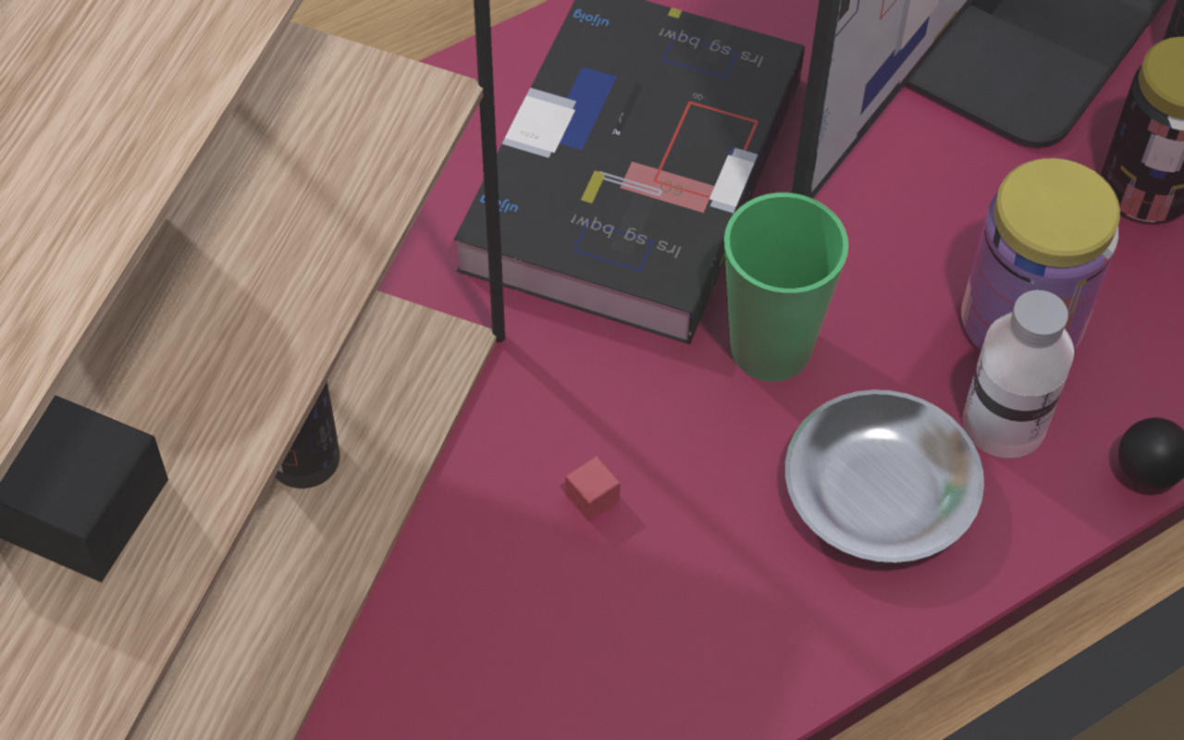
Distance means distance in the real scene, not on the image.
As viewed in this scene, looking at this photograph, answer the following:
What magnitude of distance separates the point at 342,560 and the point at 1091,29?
0.632 metres

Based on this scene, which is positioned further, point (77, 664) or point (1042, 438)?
point (1042, 438)

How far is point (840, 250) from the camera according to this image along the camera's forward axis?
1222 mm

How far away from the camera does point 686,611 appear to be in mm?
1211

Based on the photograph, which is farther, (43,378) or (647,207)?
(647,207)

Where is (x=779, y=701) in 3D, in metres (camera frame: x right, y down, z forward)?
(0.105, 0.185, 1.181)

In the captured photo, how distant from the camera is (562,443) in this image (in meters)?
1.271

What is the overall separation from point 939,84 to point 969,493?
1.041ft

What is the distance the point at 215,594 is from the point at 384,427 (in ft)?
0.472

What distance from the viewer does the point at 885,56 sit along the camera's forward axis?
1235 millimetres

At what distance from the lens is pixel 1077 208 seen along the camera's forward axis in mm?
1218

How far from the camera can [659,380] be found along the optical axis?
1296 mm

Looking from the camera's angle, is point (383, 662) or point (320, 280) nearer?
point (320, 280)

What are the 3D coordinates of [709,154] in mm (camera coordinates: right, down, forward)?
(75, -138, 1347)

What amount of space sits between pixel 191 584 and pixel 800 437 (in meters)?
0.431

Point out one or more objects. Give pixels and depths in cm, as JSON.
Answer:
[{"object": "book", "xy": [634, 162], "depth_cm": 134.3}, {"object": "cup", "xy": [783, 259], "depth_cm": 127.7}]

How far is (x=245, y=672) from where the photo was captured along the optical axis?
3.874ft

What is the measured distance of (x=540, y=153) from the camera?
4.418 ft
